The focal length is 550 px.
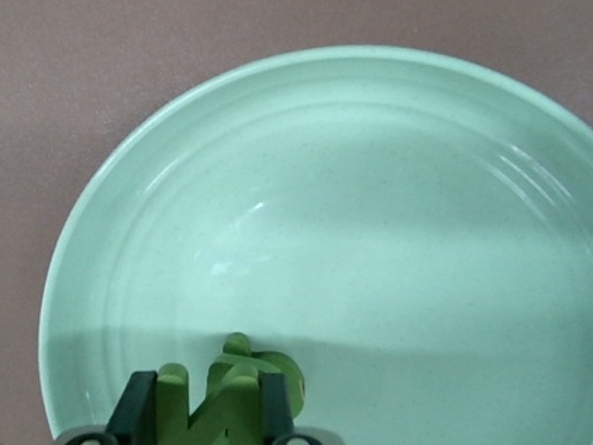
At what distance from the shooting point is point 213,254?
18.9cm

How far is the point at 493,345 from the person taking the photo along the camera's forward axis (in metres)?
0.188

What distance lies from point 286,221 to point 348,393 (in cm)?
6.4

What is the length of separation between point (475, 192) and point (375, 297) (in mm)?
47

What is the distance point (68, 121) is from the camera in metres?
0.189

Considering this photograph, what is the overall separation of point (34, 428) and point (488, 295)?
0.580ft

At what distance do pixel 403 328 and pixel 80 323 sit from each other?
0.110m

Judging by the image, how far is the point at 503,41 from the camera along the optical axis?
0.178m

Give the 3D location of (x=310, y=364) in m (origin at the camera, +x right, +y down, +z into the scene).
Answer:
(0.005, 0.050, 0.193)

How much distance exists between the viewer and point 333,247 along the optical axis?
0.186 m

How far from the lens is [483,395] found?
19.0 cm

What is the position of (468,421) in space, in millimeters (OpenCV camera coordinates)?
(58, 68, 192)

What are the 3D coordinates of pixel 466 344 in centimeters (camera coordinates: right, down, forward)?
(5.6, 4.1, 18.8)

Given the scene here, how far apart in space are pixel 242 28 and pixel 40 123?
81mm

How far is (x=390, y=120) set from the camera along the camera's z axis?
176 millimetres

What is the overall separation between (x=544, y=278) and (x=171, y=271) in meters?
0.123

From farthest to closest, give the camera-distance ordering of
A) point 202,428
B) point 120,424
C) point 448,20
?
point 448,20 > point 202,428 > point 120,424

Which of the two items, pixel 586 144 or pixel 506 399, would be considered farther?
pixel 506 399

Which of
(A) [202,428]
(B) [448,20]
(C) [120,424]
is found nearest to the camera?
(C) [120,424]

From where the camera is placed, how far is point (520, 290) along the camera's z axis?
0.604ft

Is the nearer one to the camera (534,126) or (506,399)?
(534,126)

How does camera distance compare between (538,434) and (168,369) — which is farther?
(538,434)

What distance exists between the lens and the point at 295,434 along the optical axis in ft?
0.400
